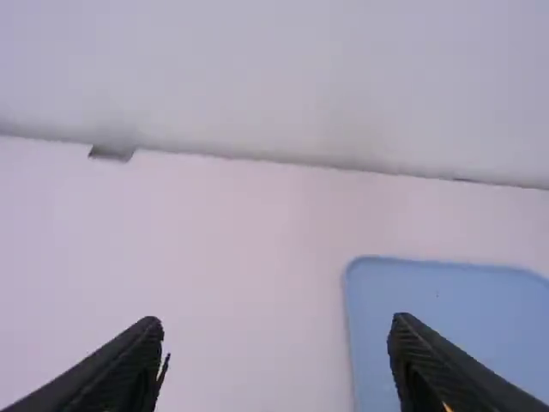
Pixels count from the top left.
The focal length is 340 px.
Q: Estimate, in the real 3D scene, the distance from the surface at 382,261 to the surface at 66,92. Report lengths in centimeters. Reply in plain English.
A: About 50.7 centimetres.
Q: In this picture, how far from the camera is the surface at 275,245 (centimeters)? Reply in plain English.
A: Estimated at 43.3 centimetres.
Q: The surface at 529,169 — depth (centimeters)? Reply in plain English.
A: Its depth is about 55.3 centimetres.
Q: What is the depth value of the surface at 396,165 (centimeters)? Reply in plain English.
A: Maybe 56.0 centimetres.
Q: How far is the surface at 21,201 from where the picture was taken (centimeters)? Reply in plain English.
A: Its depth is about 44.0 centimetres.
